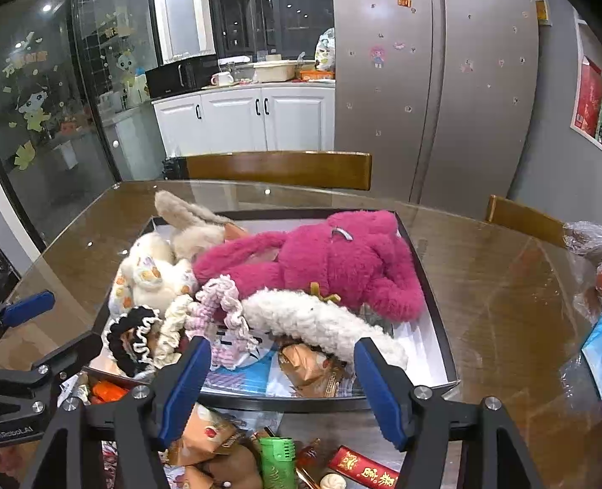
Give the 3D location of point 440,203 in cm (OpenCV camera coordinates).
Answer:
(68.5, -21.2, 113.5)

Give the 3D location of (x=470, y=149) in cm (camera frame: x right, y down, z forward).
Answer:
(75.2, -43.7, 91.5)

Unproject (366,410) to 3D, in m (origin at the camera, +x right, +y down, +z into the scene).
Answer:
(0.056, 0.130, 0.172)

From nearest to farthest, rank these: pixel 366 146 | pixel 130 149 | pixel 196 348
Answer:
1. pixel 196 348
2. pixel 366 146
3. pixel 130 149

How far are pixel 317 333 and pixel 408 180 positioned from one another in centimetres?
114.8

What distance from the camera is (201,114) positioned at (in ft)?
5.03

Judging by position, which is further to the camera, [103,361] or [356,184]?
[356,184]

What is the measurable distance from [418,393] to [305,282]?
12.8cm

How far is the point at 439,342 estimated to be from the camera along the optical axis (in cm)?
18.1

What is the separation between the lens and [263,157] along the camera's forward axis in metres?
0.51

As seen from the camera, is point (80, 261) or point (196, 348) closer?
point (196, 348)

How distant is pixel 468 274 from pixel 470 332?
87 mm

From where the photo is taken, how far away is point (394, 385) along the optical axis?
7.5 centimetres

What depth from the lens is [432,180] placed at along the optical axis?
3.531 ft

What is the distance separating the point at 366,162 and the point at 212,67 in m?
1.70

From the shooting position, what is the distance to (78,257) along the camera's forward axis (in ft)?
1.03

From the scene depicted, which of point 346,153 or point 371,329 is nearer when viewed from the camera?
point 371,329

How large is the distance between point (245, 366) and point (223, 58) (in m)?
2.10

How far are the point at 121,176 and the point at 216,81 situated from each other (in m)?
0.98

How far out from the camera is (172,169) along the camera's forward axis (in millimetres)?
518

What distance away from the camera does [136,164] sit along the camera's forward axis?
1738mm

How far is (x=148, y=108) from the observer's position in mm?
1647

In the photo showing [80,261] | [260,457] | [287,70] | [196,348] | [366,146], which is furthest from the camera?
[287,70]
